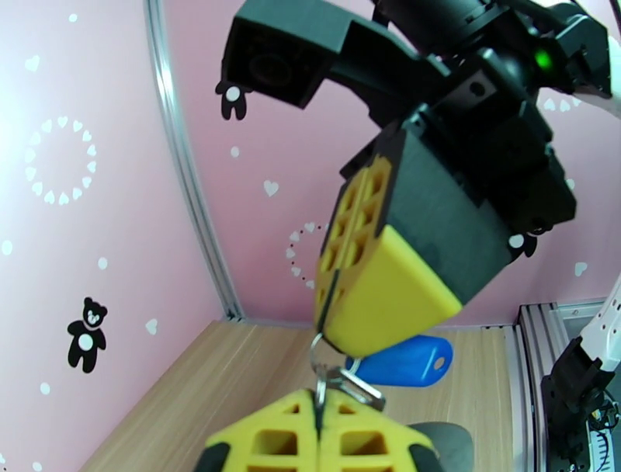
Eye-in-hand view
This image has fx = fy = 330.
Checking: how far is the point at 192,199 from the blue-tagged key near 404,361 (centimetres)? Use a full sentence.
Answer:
The segment joining the point at 192,199 and the blue-tagged key near 404,361 has a length of 74.8 centimetres.
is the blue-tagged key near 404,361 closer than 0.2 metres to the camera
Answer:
Yep.
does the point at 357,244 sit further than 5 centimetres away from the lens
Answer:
Yep.
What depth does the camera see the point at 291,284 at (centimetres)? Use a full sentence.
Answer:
The point at 291,284 appears at a camera distance of 77.6 centimetres.
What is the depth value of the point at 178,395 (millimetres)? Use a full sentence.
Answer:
The distance from the camera to the point at 178,395 is 558 millimetres.
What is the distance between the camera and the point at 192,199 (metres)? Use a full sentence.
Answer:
The camera sees the point at 192,199 at a depth of 0.756 metres.
